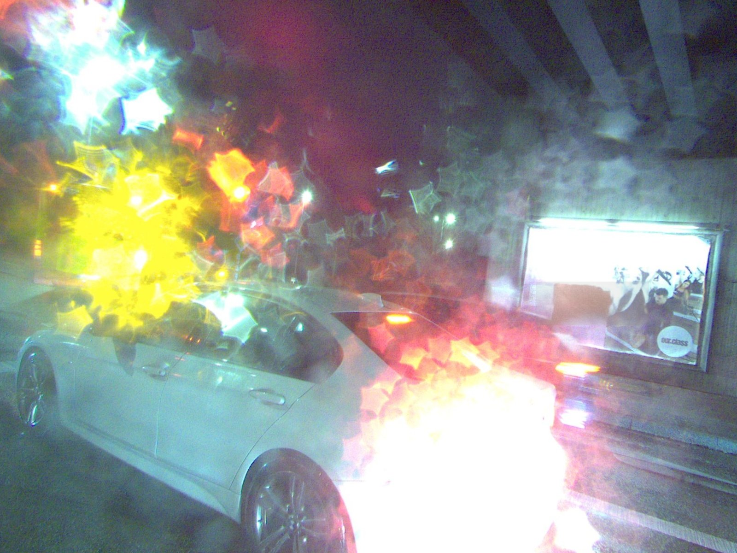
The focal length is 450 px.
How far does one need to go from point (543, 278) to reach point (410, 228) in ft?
87.4

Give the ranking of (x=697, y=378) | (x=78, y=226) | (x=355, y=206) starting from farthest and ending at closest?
(x=355, y=206)
(x=78, y=226)
(x=697, y=378)

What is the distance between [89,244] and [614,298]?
42.7 feet

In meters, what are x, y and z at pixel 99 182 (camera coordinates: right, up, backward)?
(-14.74, 4.95, -25.81)

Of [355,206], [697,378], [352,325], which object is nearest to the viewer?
[352,325]

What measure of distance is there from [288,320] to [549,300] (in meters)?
9.00

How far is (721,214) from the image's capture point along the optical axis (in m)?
8.82

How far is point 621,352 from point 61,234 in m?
14.1

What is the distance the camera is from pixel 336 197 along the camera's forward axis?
29.6 metres

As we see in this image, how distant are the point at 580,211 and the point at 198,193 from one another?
124ft

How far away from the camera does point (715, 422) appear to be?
6.38 m

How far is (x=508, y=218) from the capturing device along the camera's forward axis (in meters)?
11.1

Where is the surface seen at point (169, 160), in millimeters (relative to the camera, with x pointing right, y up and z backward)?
(-24666, 13858, -57975)

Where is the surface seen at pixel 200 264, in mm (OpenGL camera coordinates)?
(-8898, 609, -24602)

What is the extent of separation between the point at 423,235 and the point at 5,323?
30442 mm

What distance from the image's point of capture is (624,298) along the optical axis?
952cm

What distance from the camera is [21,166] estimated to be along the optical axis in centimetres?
4662

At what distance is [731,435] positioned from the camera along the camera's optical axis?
591cm

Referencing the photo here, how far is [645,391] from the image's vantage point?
27.6ft

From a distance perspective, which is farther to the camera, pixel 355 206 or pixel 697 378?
pixel 355 206

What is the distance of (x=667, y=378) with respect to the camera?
907cm

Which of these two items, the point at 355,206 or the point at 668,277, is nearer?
the point at 668,277

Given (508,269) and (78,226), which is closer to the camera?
(508,269)
